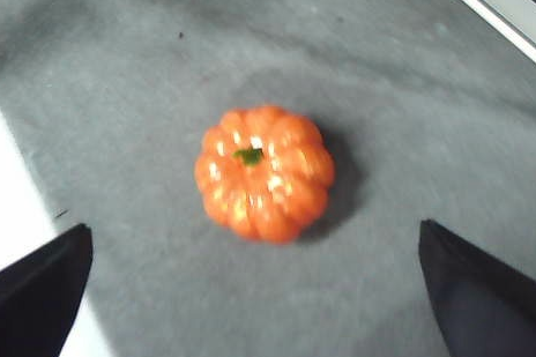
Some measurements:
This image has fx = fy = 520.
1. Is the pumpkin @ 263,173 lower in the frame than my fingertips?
No.
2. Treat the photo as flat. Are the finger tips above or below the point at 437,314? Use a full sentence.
In the photo, the finger tips are above the point at 437,314.
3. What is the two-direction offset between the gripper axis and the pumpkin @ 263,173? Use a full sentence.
The alignment correction needed for the pumpkin @ 263,173 in the end effector's frame is 0.4cm to the right and 6.6cm down.
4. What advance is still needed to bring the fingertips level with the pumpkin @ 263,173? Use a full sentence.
Along the tool axis, the pumpkin @ 263,173 sits beyond the tool tip by 15.7cm.
